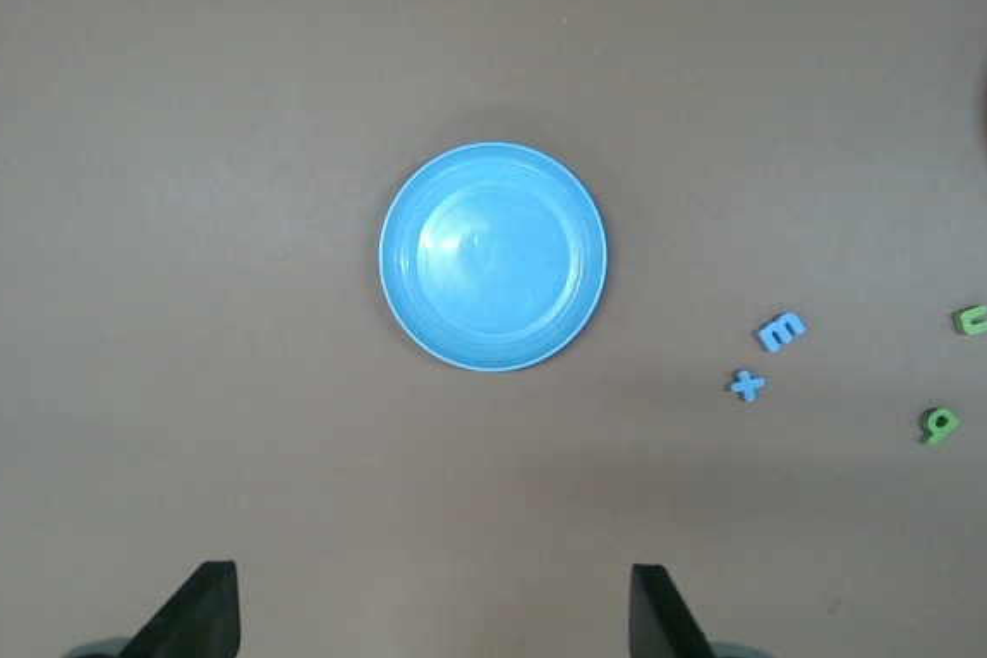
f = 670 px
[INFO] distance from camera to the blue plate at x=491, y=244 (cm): 60
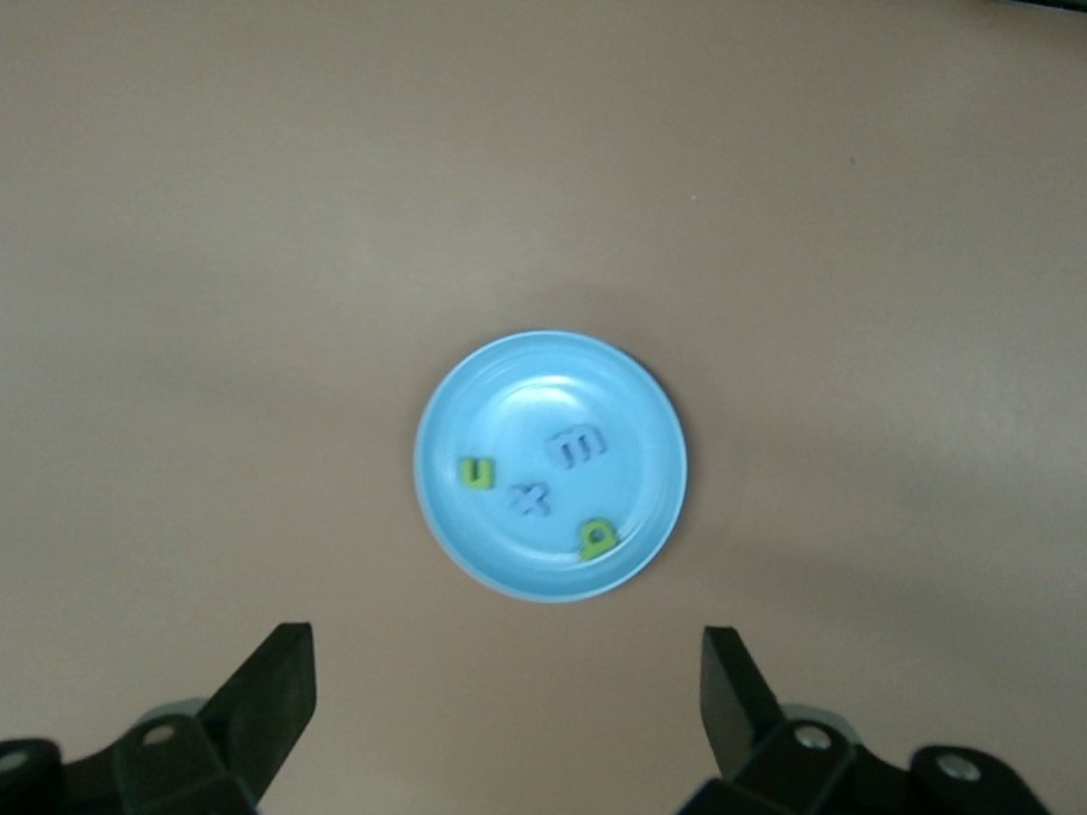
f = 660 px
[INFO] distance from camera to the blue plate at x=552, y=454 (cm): 49
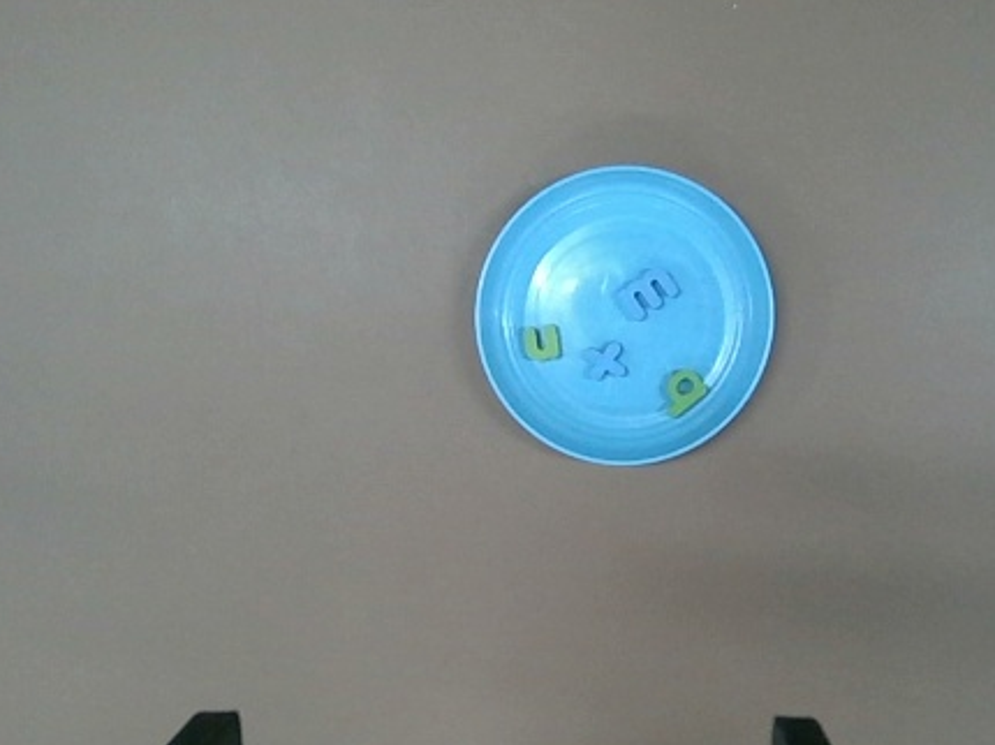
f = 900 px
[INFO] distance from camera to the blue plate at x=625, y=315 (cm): 62
